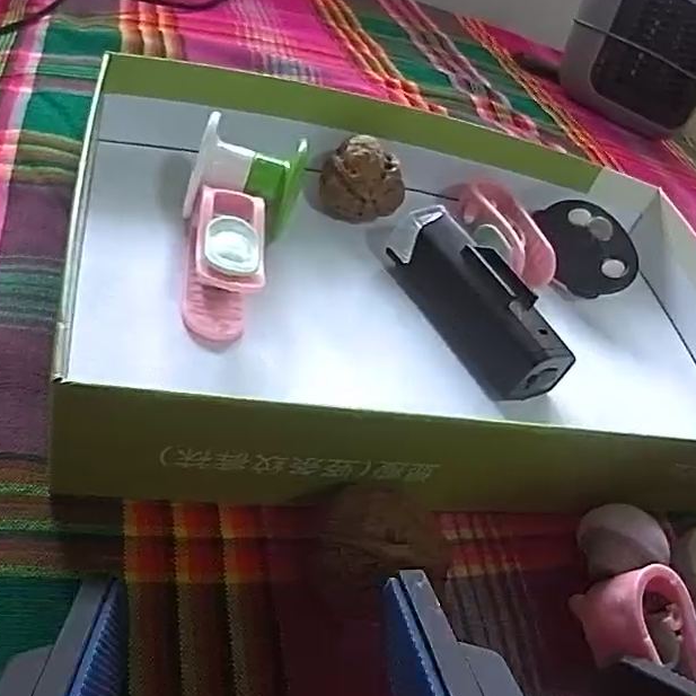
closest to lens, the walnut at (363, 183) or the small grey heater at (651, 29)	walnut
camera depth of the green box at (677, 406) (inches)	9
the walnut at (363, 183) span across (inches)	1
